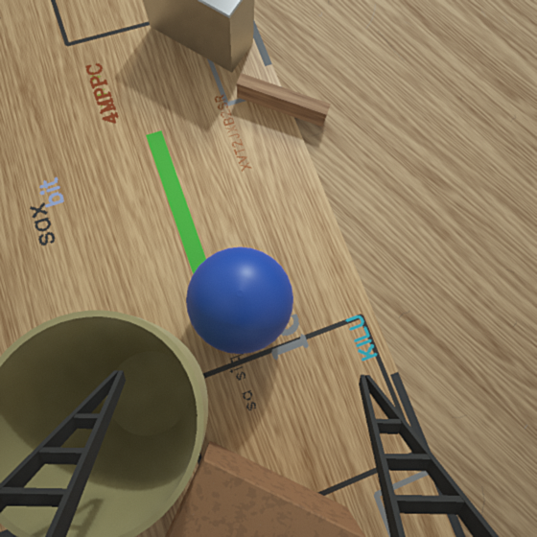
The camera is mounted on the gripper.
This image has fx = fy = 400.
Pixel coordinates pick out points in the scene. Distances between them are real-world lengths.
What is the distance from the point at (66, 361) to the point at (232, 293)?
3.2 inches.
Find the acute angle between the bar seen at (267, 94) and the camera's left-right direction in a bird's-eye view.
19°.
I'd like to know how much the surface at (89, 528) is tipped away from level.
89°.
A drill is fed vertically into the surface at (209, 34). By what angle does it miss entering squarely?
90°.
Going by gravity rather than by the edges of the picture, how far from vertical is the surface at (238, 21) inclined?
0°.
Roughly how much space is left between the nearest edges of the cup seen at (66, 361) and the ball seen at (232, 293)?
0.4 inches.
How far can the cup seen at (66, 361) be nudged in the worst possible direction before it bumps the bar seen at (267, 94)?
6.3 inches.
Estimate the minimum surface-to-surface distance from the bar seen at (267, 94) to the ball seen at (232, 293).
4.0 inches.
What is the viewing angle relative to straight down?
11°.
